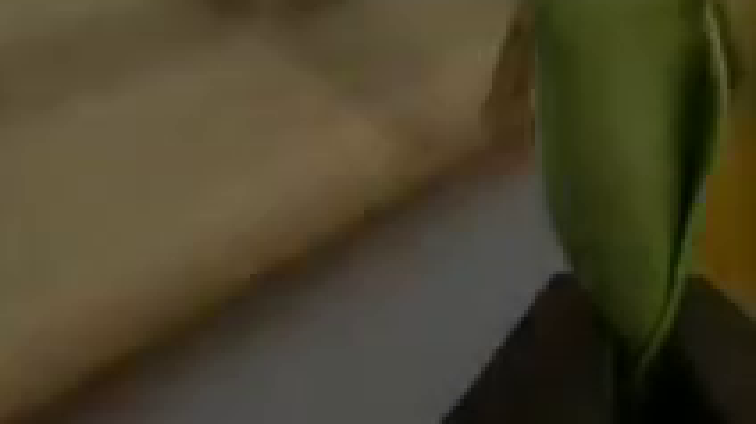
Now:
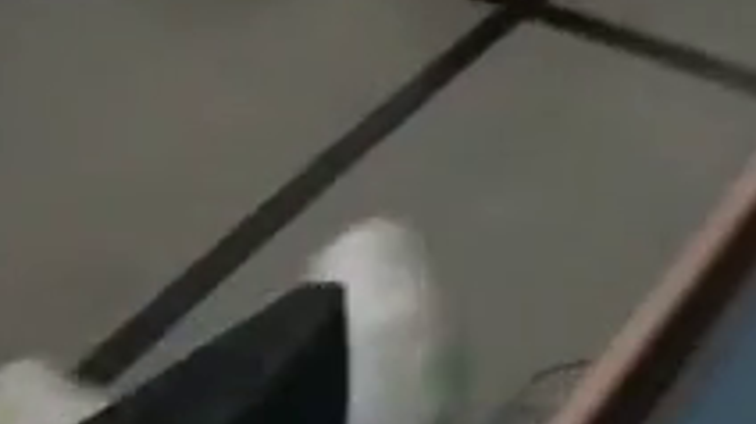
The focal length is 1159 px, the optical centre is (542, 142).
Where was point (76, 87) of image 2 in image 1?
out of view
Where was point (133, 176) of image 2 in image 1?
out of view
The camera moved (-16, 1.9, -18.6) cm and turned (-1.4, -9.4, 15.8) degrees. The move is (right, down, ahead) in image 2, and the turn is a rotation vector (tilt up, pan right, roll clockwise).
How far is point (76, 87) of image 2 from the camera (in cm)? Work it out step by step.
Same point in image 1: out of view, so can't triangulate
Depth by eye ≈ 233.9 cm
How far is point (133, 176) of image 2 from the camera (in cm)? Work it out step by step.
Same point in image 1: out of view, so can't triangulate
Depth by eye ≈ 210.7 cm
